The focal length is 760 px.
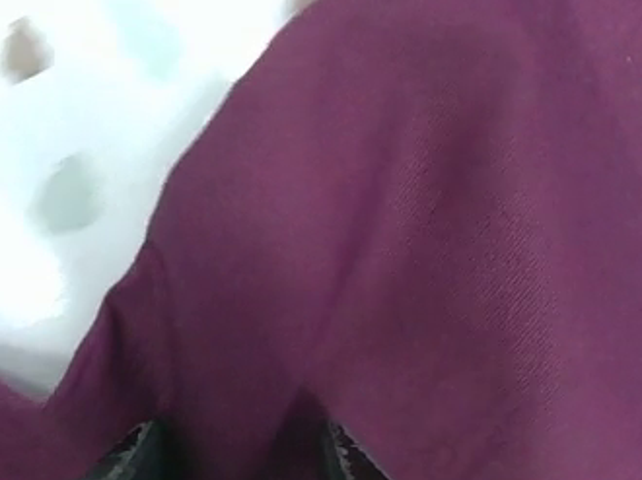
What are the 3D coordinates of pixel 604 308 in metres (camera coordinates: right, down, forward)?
(0.055, 0.014, 0.150)

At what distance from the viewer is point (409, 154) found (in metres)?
0.145

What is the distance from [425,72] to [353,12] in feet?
0.056

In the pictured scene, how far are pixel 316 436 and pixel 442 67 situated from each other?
0.244ft

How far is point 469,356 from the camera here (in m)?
0.149

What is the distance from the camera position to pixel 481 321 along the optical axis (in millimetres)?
149

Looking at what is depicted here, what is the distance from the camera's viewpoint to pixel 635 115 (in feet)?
0.490

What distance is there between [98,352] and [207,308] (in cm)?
2.3

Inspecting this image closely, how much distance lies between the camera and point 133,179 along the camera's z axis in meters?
0.143

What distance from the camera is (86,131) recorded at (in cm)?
14.2

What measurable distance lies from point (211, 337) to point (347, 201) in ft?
0.120

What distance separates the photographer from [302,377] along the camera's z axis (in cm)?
14.7

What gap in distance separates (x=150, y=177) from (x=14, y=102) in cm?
2.8

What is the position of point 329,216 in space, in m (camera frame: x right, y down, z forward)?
(0.001, -0.004, 0.144)

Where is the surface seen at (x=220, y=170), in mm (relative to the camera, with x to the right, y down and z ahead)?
(-19, -13, 142)

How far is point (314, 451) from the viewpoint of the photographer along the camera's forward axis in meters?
0.148

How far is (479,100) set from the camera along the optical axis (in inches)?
5.68

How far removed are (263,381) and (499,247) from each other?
0.052 meters
